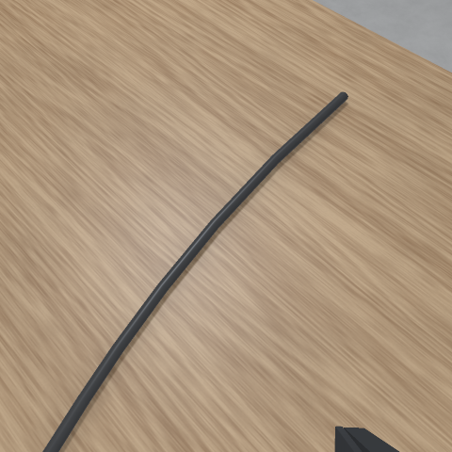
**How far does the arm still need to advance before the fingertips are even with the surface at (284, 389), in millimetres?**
74

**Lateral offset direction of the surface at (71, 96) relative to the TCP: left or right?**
left

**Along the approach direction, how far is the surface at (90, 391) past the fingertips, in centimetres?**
7.3

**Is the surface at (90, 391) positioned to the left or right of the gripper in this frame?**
left

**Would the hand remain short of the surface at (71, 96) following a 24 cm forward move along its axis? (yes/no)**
no

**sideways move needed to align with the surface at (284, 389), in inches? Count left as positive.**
-2.1

